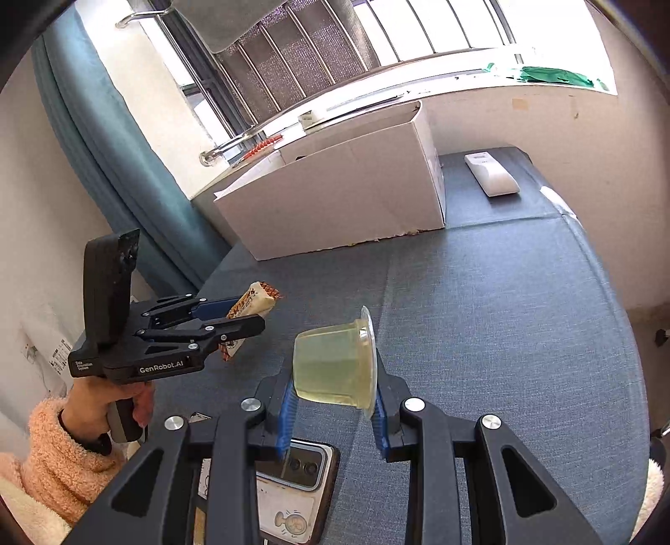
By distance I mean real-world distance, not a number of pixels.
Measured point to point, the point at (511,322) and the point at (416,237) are 146mm apart.
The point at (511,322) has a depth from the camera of 153mm.
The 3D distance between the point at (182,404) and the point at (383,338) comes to 237mm.
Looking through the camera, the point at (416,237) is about 269mm away.
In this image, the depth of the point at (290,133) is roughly 813mm.
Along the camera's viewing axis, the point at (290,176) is 264mm out.
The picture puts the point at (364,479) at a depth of 127mm.
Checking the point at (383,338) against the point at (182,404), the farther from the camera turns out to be the point at (182,404).
